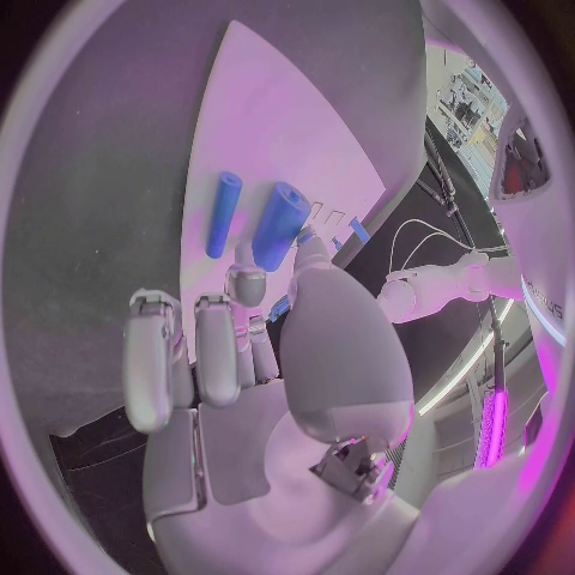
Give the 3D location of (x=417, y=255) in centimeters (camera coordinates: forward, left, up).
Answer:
(57.2, -60.9, 11.2)

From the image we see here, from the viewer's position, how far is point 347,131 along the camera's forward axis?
0.119 meters

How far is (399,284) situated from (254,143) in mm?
409

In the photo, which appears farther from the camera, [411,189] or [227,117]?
[411,189]

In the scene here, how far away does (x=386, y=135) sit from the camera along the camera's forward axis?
6.23 inches

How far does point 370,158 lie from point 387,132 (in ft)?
0.137

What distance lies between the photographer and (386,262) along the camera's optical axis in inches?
26.27

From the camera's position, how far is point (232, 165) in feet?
0.284

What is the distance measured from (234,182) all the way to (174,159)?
0.116ft

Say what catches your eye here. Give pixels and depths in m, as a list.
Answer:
- rod (224, 213): 0.090 m
- thick cylinder (280, 224): 0.119 m

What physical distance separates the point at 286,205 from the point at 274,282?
0.562ft

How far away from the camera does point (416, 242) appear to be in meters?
0.567

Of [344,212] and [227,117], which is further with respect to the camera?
[344,212]

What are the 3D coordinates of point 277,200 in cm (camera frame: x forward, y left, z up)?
(11.1, 0.3, 5.0)

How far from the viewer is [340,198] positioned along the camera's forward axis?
7.96 inches

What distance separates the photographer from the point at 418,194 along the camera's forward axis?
1.711ft

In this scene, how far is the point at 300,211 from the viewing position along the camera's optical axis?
0.112 m

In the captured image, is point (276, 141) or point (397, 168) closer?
point (276, 141)
